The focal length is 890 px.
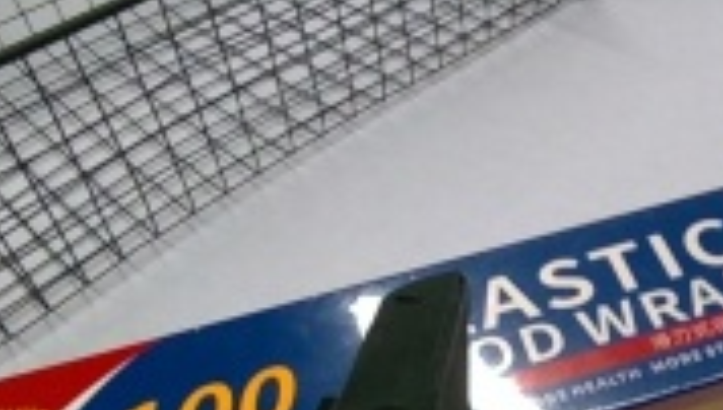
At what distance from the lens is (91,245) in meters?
0.308

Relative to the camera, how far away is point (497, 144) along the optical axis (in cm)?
30.7

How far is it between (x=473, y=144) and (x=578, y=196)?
0.046m

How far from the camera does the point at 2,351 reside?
279mm

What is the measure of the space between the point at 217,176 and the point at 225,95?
0.146 ft

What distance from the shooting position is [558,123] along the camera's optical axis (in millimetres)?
309

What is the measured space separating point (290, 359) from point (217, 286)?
0.342ft

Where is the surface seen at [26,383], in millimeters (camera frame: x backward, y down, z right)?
(-189, 36, -65)

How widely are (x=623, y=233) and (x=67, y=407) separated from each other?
0.389 ft

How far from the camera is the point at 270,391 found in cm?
17.7

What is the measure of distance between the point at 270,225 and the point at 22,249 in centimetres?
8.0

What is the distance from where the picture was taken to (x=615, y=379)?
0.163 m

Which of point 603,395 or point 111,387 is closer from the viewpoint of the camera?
point 603,395

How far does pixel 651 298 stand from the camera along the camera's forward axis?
0.573 ft

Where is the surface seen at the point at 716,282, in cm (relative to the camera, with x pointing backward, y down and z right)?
(-17.5, 1.6, 7.4)

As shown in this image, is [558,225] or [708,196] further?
[558,225]

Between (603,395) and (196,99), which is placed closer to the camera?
(603,395)

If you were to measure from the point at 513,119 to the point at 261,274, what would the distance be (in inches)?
4.10

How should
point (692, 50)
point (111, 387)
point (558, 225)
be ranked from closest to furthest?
point (111, 387) → point (558, 225) → point (692, 50)

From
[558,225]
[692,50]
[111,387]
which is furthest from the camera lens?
[692,50]

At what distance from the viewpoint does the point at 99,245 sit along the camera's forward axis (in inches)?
12.12

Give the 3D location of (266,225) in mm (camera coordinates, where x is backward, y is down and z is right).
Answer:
(-299, 7, -29)

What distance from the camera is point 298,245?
28.9 centimetres
